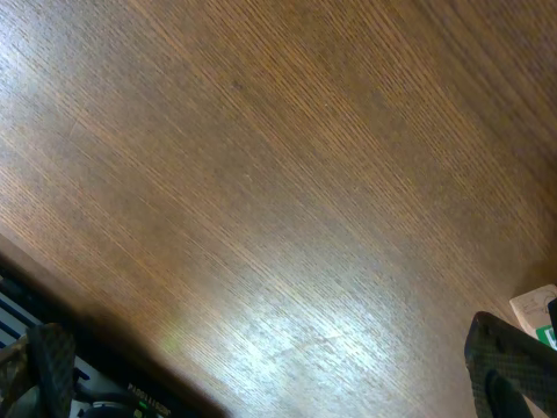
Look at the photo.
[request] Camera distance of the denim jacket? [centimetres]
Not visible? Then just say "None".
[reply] None
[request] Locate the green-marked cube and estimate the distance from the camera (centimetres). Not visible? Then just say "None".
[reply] 534,312, 26.2 centimetres
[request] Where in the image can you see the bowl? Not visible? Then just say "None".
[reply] None
